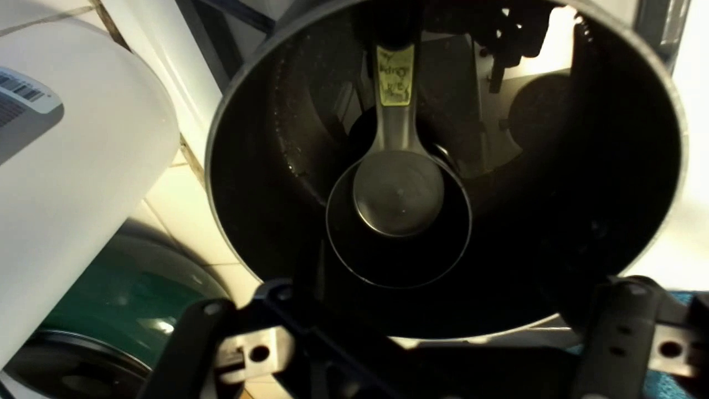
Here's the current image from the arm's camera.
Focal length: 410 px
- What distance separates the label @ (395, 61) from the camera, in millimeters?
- 177 millimeters
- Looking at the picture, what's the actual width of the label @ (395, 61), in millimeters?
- 15 millimeters
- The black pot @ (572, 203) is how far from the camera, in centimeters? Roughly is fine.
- 22 centimeters
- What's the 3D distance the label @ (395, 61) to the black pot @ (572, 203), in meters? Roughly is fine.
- 0.13 meters
